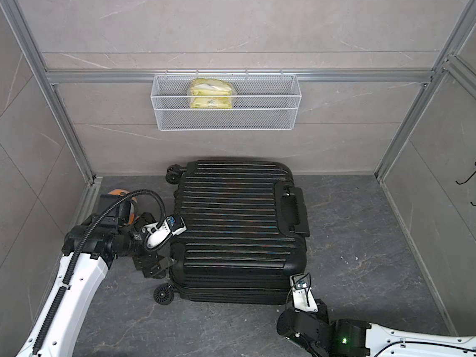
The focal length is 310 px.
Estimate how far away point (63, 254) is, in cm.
49.8
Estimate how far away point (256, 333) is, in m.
0.848
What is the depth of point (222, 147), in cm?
117.3
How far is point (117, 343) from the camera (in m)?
0.833
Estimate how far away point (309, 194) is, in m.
1.176
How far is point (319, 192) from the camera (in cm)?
118.0
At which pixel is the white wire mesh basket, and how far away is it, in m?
(196, 102), 0.881 m
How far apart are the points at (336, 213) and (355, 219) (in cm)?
6.6
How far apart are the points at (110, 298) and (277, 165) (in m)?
0.651
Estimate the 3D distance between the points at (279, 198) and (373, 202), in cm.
48.9
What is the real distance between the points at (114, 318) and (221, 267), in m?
0.373
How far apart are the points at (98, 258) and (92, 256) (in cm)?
0.9
